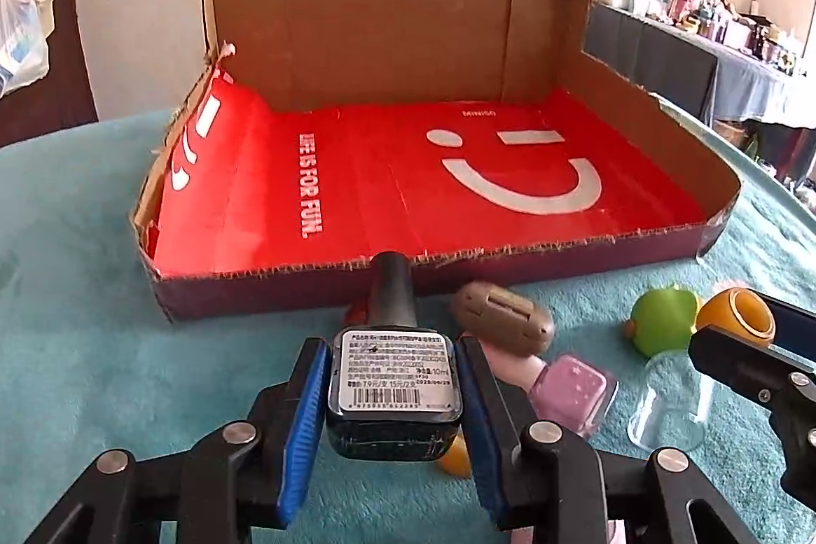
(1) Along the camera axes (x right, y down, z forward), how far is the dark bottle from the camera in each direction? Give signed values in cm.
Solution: (0.1, 4.0, 10.0)
